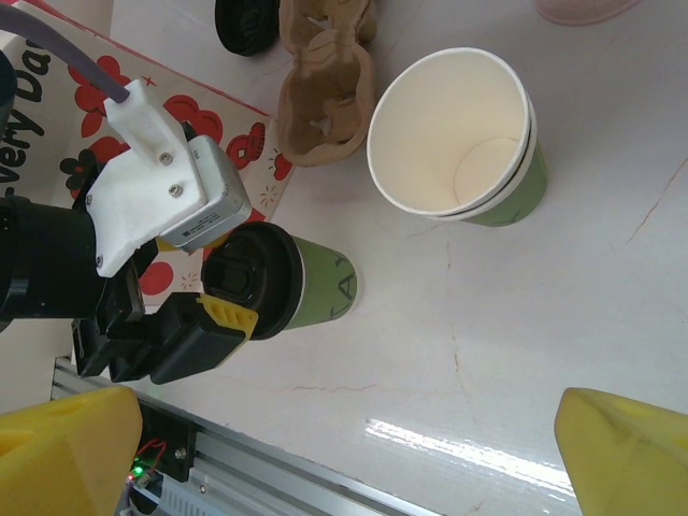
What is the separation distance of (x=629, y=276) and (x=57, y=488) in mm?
307

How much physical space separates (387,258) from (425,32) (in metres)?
0.205

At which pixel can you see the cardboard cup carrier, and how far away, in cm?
(324,97), 41.9 cm

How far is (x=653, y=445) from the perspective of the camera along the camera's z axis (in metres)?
0.067

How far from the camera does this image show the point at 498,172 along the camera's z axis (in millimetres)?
303

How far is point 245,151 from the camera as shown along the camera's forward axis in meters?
0.394

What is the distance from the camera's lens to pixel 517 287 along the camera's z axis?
1.013 ft

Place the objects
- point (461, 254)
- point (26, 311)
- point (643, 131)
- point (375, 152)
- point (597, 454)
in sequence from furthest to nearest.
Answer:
point (461, 254), point (643, 131), point (375, 152), point (26, 311), point (597, 454)

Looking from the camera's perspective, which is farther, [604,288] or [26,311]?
[604,288]

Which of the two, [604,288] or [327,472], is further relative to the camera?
[327,472]

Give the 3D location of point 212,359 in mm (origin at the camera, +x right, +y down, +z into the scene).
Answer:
(-74, 58, 240)

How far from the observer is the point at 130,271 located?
0.208 metres

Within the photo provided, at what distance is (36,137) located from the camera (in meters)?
0.265

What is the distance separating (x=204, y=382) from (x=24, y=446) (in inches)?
18.52

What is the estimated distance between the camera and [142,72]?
298 mm

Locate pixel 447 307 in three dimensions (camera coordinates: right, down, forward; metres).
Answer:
(0.085, 0.040, 0.339)

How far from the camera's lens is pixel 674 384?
0.824 ft

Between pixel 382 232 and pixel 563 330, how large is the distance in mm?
165
